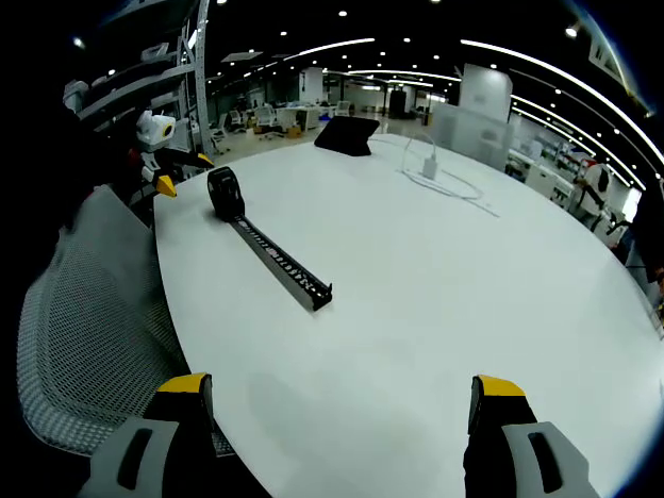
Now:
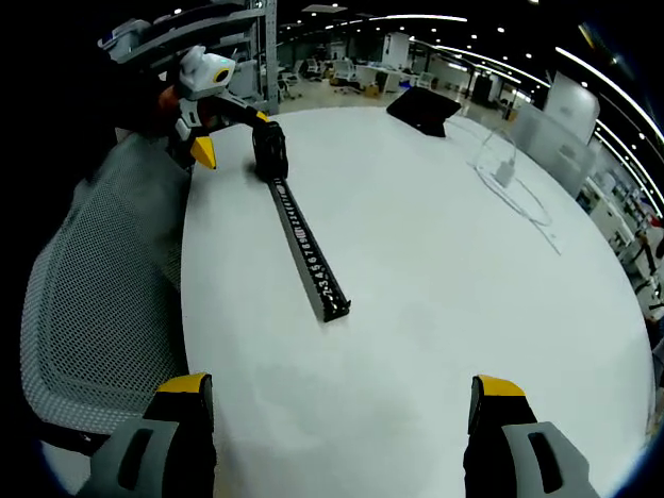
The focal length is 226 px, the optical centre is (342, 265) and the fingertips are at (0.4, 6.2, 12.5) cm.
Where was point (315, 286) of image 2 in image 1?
[298, 285]
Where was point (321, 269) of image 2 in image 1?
[298, 272]
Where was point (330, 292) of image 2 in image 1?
[311, 285]
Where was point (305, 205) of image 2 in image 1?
[268, 232]
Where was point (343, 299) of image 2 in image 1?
[324, 287]
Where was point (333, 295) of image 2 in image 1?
[315, 286]
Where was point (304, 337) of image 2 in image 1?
[299, 328]
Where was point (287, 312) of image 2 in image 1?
[278, 312]
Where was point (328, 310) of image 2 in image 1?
[315, 300]
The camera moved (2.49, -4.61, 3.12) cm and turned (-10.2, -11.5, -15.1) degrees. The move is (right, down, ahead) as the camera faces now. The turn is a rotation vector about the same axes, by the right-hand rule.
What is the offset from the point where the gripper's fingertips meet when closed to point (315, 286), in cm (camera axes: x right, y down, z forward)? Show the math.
Same point in image 1: (298, 285)
Lens distortion: small
With the camera's turn undone = (298, 285) rotated by (10.2, 11.5, 15.1) degrees = (345, 239)
Disparity in y = 239 - 286 = -47 px
Pixels from centre = 239 - 265 = -26 px
Depth = (focal length · move down - pixels from centre · move ahead) / disparity = (226 · (-4.61) - (-26) · 3.12) / (-47) = (-1041.86 - (-81.12)) / (-47) = -960.74 / (-47) = 20.4 cm
Right of the camera = (x - centre x) · depth / focal length = (315 - 342) · 20.4 / 226 = -2.4 cm
Down from the camera = (y - centre y) · depth / focal length = (286 - 265) · 20.4 / 226 = 1.9 cm
From the fingertips = (right, down, depth) - fingertips = (-2.4, 1.9, 20.4) - (0.4, 6.2, 12.5) = (-2.8, -4.3, 7.9) cm
Would closing now pinch that exact spot? no
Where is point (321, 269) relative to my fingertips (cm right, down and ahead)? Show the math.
Same point in image 1: (298, 272)
Lens distortion: small
With the camera's turn undone = (298, 272) rotated by (10.2, 11.5, 15.1) degrees = (348, 226)
Disparity in y = 226 - 269 = -43 px
Pixels from centre = 226 - 265 = -39 px
Depth = (focal length · move down - pixels from centre · move ahead) / disparity = (226 · (-4.61) - (-39) · 3.12) / (-43) = (-1041.86 - (-121.68)) / (-43) = -920.18 / (-43) = 21.4 cm
Right of the camera = (x - centre x) · depth / focal length = (321 - 342) · 21.4 / 226 = -2.0 cm
Down from the camera = (y - centre y) · depth / focal length = (269 - 265) · 21.4 / 226 = 0.4 cm
From the fingertips = (right, down, depth) - fingertips = (-2.0, 0.4, 21.4) - (0.4, 6.2, 12.5) = (-2.4, -5.8, 8.9) cm
Would closing now pinch that exact spot? no
